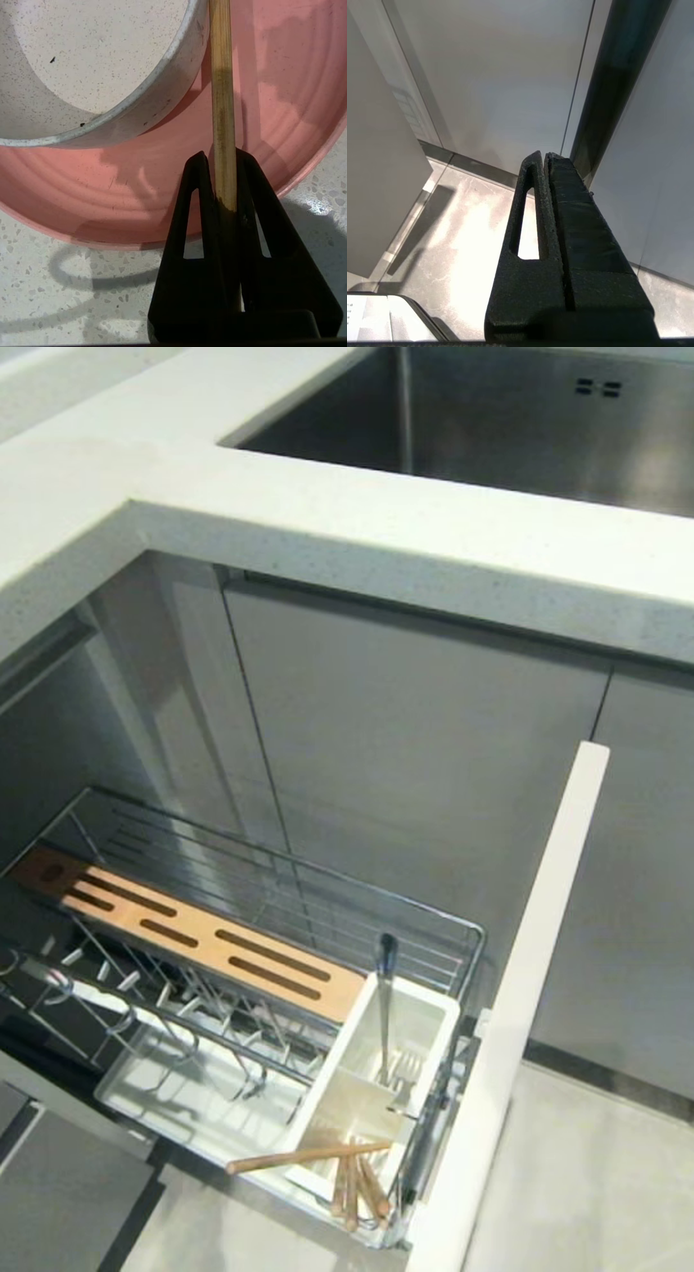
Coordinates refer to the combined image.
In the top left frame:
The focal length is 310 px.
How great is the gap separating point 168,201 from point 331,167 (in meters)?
0.073

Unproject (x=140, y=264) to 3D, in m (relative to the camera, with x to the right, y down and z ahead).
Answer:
(-0.016, 0.044, 0.152)

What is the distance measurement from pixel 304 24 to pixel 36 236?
16.6 centimetres

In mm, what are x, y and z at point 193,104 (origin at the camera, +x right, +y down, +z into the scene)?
(9, -32, 144)

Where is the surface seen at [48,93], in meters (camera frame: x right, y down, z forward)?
(-0.062, -0.040, 0.161)

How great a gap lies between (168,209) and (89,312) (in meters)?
0.068

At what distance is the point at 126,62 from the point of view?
152mm

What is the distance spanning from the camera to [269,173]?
0.425 feet

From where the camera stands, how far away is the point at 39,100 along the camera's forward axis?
15.7 centimetres

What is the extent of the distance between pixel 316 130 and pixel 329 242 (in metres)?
0.048

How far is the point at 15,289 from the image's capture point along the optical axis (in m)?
0.172

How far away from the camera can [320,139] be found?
11.9 centimetres

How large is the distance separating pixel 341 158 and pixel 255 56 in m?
0.059

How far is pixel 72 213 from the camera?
0.151m

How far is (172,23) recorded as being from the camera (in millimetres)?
146

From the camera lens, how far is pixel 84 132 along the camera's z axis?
10.1 centimetres

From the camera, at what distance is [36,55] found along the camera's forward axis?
166mm

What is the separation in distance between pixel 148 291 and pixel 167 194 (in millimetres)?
48
